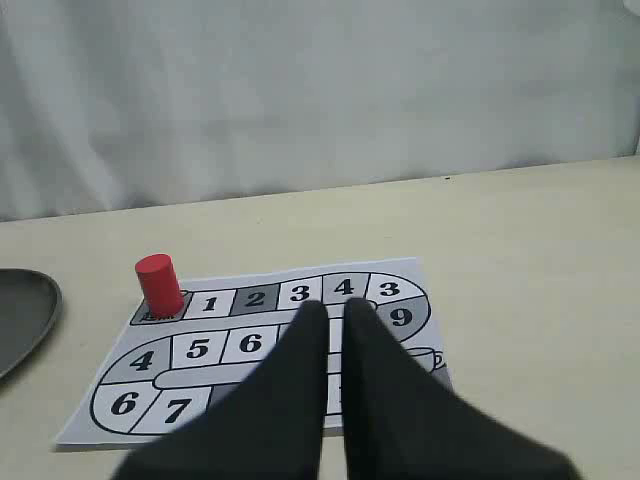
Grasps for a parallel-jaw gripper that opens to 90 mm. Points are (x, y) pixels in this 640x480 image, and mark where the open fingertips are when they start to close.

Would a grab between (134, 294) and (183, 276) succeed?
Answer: Yes

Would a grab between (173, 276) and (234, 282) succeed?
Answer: No

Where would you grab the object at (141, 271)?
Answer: [[132, 297], [188, 279]]

